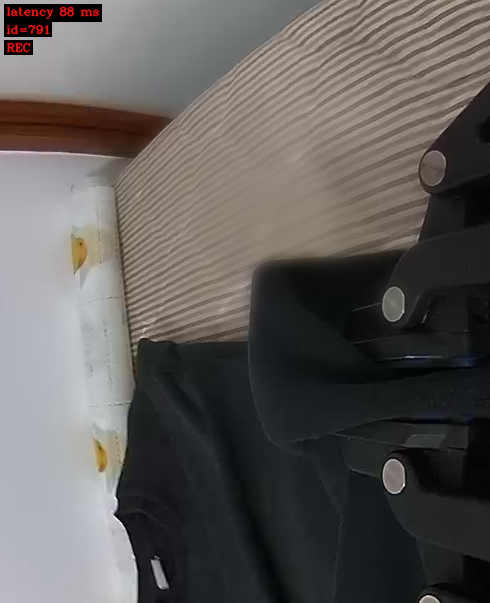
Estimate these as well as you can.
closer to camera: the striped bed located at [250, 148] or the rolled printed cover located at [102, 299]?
the striped bed

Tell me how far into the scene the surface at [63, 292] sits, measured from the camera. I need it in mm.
520 mm

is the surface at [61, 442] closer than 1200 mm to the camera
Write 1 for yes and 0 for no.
1

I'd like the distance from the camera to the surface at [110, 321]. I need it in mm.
493 mm

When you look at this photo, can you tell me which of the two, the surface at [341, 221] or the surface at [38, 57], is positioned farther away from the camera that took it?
the surface at [38, 57]

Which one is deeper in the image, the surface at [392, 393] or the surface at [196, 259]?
the surface at [196, 259]

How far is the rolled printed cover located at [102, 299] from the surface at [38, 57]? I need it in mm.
304 mm

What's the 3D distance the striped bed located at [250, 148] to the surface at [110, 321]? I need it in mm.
259 mm

